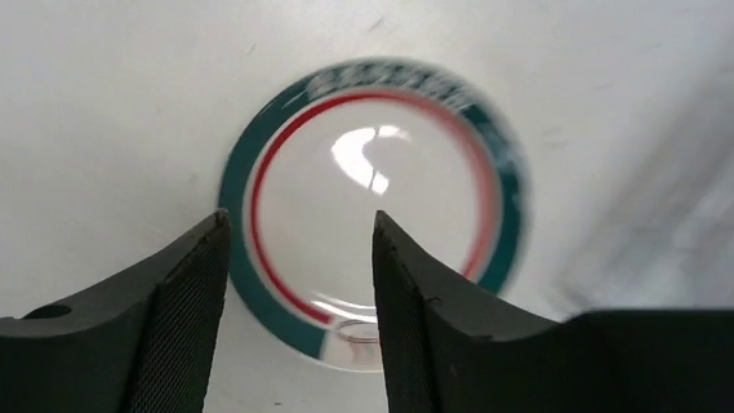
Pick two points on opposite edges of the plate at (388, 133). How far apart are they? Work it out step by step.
Actual span ≈ 20.0 cm
Opposite edges: (239, 292), (501, 118)
Span in pixels = √((501 − 239)² + (292 − 118)²) = 315 px
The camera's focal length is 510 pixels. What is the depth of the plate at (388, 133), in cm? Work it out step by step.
Distance from the camera = focal length × actual span / span in pixels = 510 × 20.0 / 315 = 32.4 cm
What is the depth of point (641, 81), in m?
0.342
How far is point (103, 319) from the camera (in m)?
0.071
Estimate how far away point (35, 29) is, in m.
0.306
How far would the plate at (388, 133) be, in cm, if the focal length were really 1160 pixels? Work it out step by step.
Distance from the camera = focal length × actual span / span in pixels = 1160 × 20.0 / 315 = 73.7 cm
